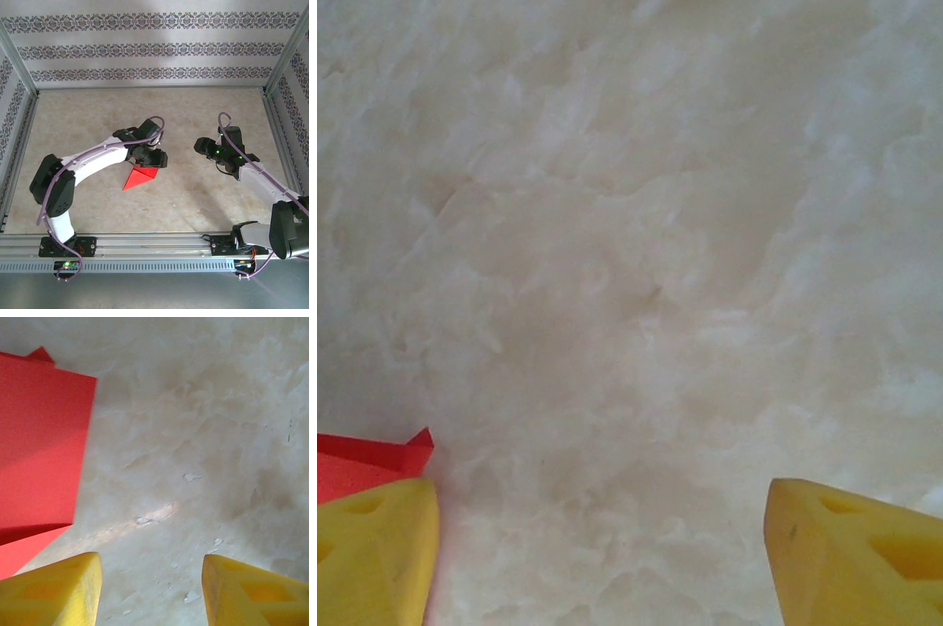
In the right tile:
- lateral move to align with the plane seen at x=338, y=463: left: 12.2 centimetres
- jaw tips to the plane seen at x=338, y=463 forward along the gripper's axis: 12.5 centimetres
